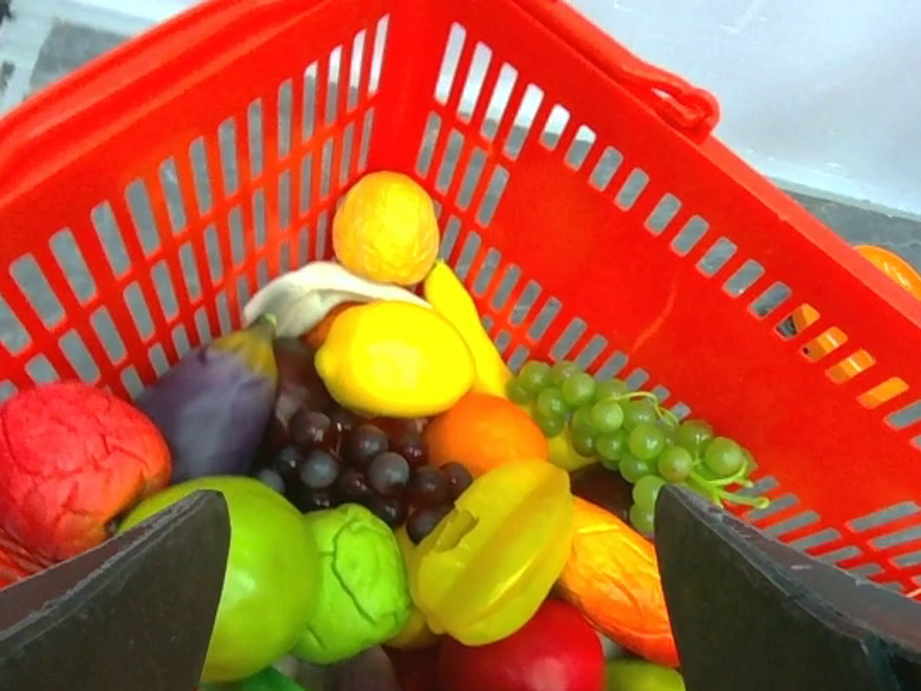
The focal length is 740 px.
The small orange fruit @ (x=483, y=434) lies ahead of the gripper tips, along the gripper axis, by 165 mm.
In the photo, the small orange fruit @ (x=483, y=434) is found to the right of the gripper.
